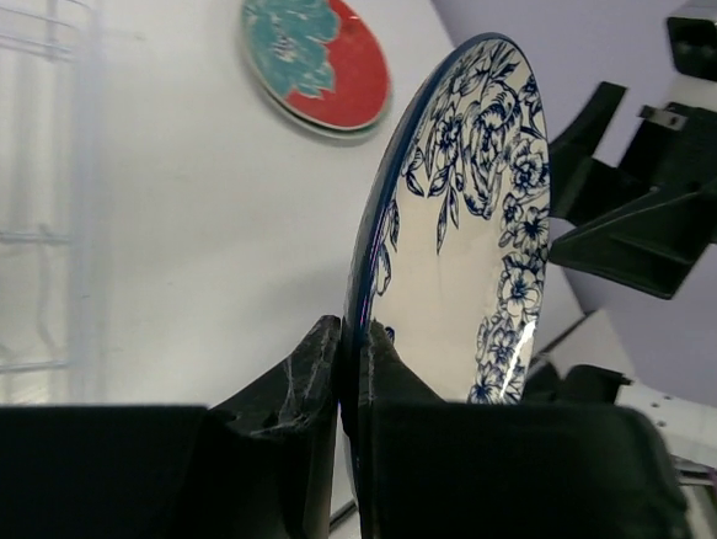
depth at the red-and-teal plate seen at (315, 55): 63.0 cm
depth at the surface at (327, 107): 61.3 cm
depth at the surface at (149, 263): 47.0 cm
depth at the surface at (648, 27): 65.7 cm
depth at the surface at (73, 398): 40.5 cm
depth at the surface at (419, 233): 18.8 cm
